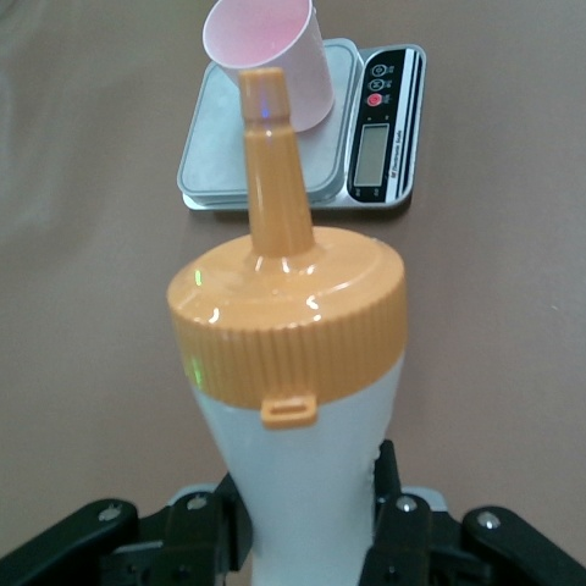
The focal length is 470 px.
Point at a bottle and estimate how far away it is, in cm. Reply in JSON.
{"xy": [289, 314], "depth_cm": 8.6}
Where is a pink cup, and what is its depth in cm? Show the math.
Location: (248, 33)
Endpoints: (226, 73), (324, 52)
Apparent size = sqrt((324 - 226)**2 + (73 - 52)**2) = 100 px
Actual size ~ 6.7 cm
Depth = focal length * actual size / apparent size = 470 * 6.7 / 100 = 31.5 cm
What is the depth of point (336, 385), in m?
0.09
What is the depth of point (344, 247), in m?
0.11
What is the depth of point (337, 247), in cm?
10.5
